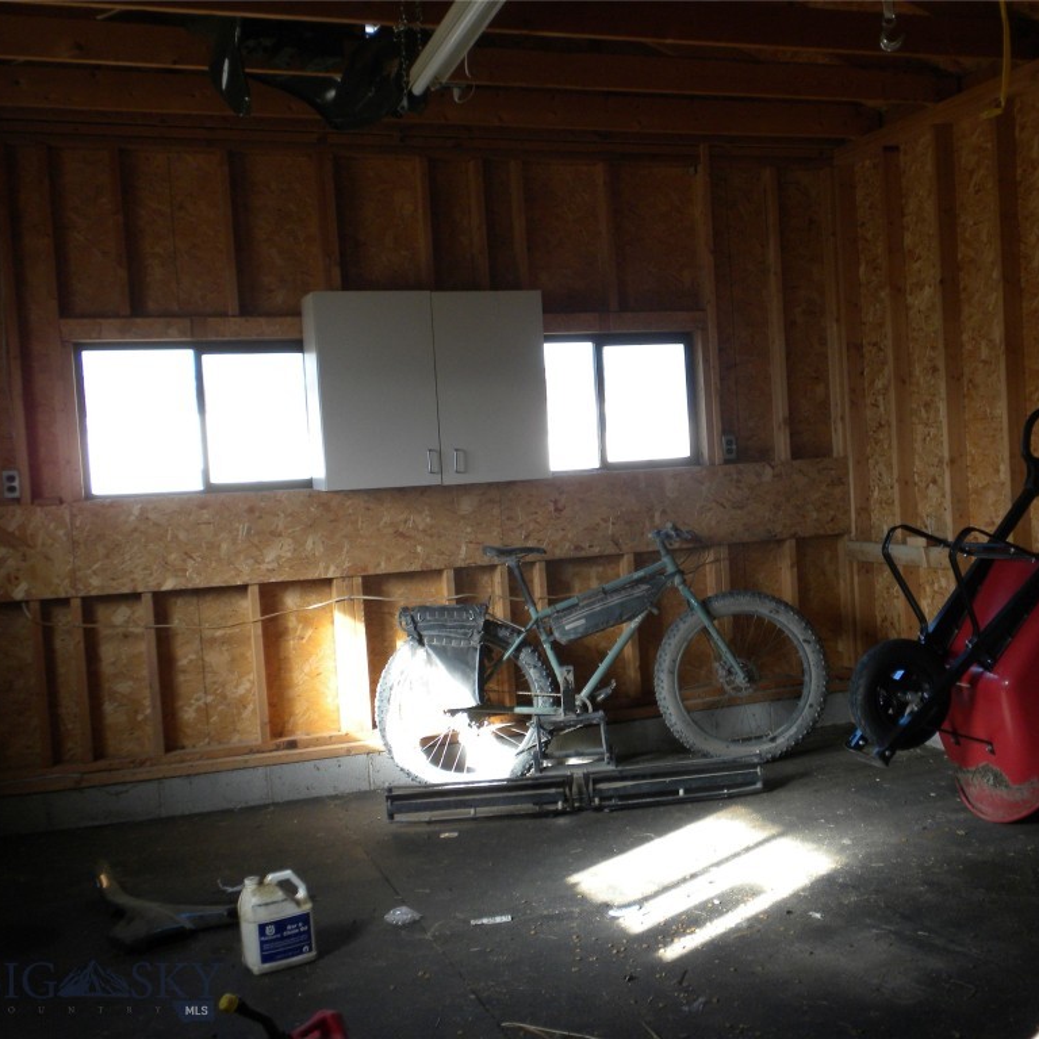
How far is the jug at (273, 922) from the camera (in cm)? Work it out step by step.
Edges: (277, 870), (277, 971)
Physical span ≈ 27.1 cm
Span in the image = 971 - 870 = 101 px
Focal length ≈ 1480 px
Depth = focal length * physical span / span in the image = 1480 * 27.1 / 101 = 397.1 cm
